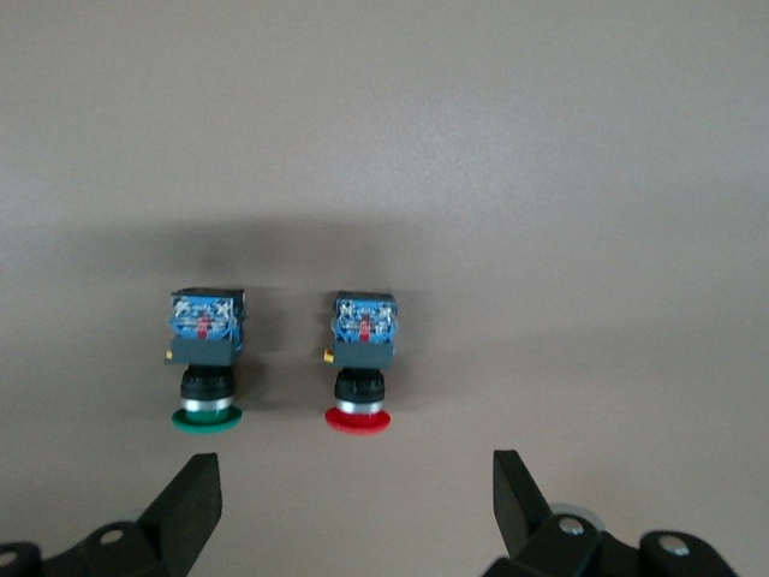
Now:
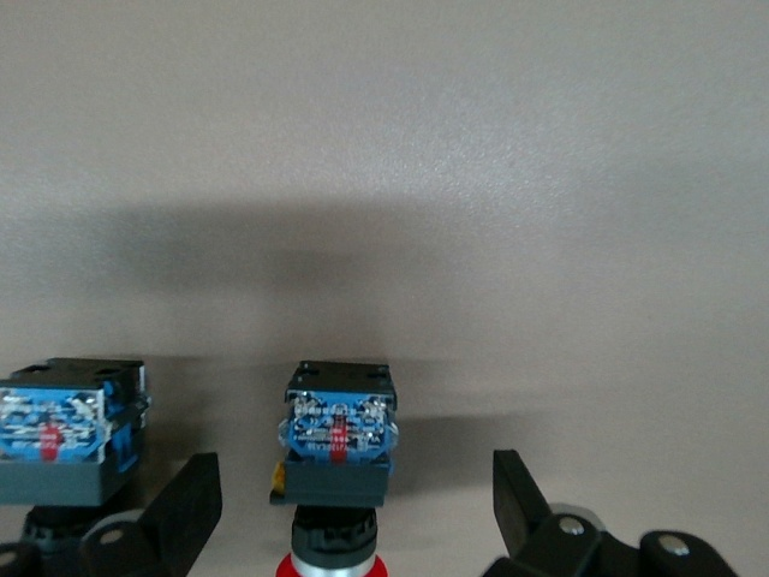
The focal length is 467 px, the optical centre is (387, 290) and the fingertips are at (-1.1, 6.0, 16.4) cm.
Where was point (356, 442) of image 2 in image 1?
[374, 330]
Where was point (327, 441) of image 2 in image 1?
[358, 329]
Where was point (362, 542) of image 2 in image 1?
[376, 390]
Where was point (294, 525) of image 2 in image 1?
[337, 380]
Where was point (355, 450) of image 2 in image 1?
[374, 334]
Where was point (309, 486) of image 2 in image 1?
[347, 354]
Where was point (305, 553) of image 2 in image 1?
[343, 394]
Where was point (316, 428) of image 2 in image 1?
[352, 321]
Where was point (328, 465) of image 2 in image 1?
[358, 344]
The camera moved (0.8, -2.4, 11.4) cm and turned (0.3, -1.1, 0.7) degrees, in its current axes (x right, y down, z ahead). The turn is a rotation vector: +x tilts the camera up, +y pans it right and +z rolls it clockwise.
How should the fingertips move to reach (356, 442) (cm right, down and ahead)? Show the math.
In image 1: (374, 330)
Lens distortion: small
Without the rotation = (374, 330) rotated by (-0.3, 1.1, -0.7) degrees = (383, 333)
Shift in y = 333 - 442 = -109 px
Pixels from centre = 333 - 290 = 43 px
Depth = (focal length · move down - pixels from centre · move ahead) / shift = (467 · (-2.4) - 43 · 11.4) / (-109) = (-1120.8 - 490.2) / (-109) = -1611 / (-109) = 14.8 cm
Right of the camera = (x - centre x) · depth / focal length = (356 - 387) · 14.8 / 467 = -1.0 cm
Down from the camera = (y - centre y) · depth / focal length = (442 - 290) · 14.8 / 467 = 4.8 cm
Offset = (right, down, depth) - fingertips = (-1.0, 4.8, 14.8) - (-1.1, 6.0, 16.4) = (0.1, -1.2, -1.6) cm
Would the fingertips close on that exact spot? maybe
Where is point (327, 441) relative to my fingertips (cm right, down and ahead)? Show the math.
In image 1: (358, 329)
Lens distortion: small
Without the rotation = (358, 329) rotated by (-0.3, 1.1, -0.7) degrees = (367, 332)
Shift in y = 332 - 441 = -109 px
Pixels from centre = 332 - 290 = 42 px
Depth = (focal length · move down - pixels from centre · move ahead) / shift = (467 · (-2.4) - 42 · 11.4) / (-109) = (-1120.8 - 478.8) / (-109) = -1599.6 / (-109) = 14.7 cm
Right of the camera = (x - centre x) · depth / focal length = (327 - 387) · 14.7 / 467 = -1.9 cm
Down from the camera = (y - centre y) · depth / focal length = (441 - 290) · 14.7 / 467 = 4.8 cm
Offset = (right, down, depth) - fingertips = (-1.9, 4.8, 14.7) - (-1.1, 6.0, 16.4) = (-0.8, -1.2, -1.7) cm
Would the fingertips close on that exact spot? maybe
